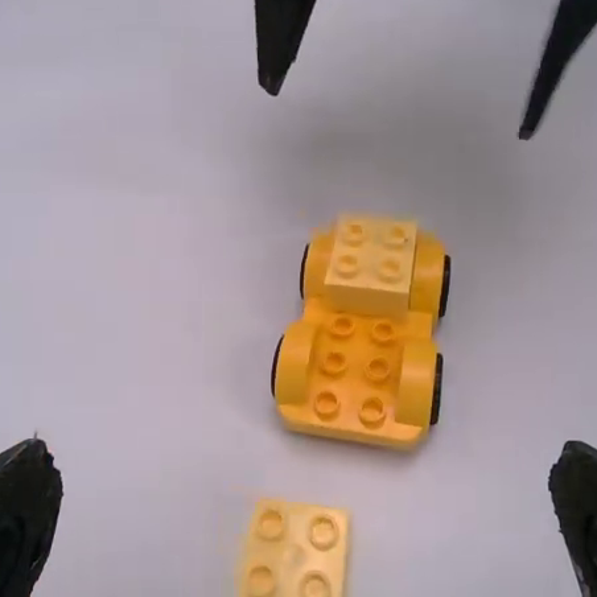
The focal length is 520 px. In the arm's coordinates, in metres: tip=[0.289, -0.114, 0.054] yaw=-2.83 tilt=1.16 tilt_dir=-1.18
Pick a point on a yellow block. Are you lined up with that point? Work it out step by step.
Yellow block: pixel (296, 544)
Where the gripper would land if lowered straight down: (341, 560)
Offset right in the picture ≈ -0.013 m
Offset up in the picture ≈ 0.004 m
Picture right, in the arm's axes = (cos(yaw), sin(yaw)) = (cos(-2.83), sin(-2.83)) = (-0.952, -0.307)
Picture up, in the arm's axes = (-sin(yaw), cos(yaw)) = (0.307, -0.952)
Move = offset right × picture right + offset up × picture up = -0.013 × (-0.952, -0.307) + 0.004 × (0.307, -0.952) = (0.014, 0.000) m
New position = tip + move = (0.289, -0.114) + (0.014, 0.000) = (0.303, -0.114) m
Length of the move = √(0.014² + 0.000²) = 0.014 m
Lined up (within 0.02 m)? 0.014 < 0.02, so yes
